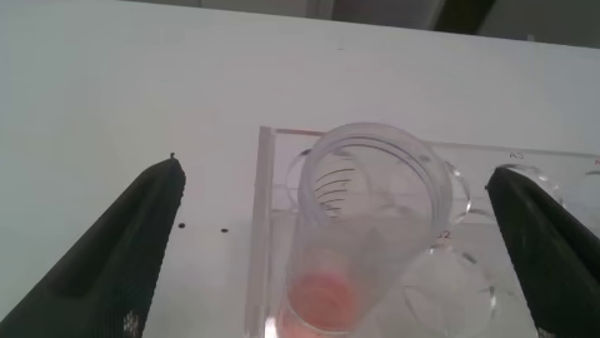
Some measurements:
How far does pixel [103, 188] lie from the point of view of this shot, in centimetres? 20.0 cm
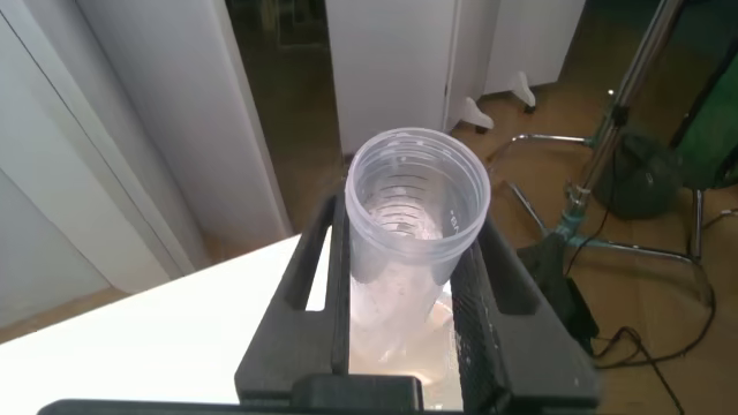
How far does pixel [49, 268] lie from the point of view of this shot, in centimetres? 87.0 cm
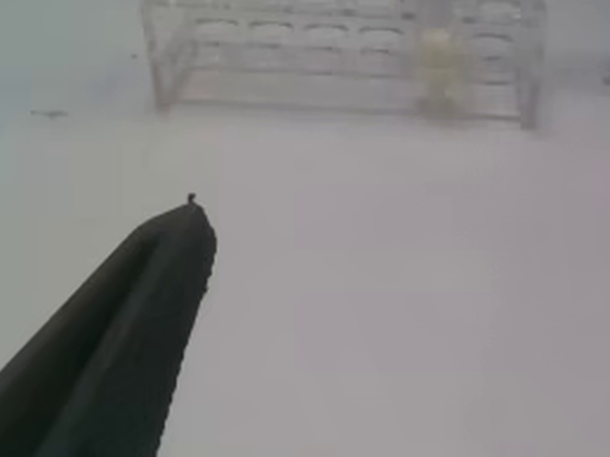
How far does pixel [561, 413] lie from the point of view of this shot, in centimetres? 29.6 cm
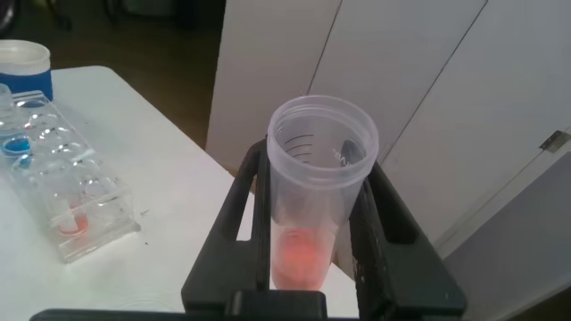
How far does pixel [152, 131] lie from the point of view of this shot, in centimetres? 51.4 cm
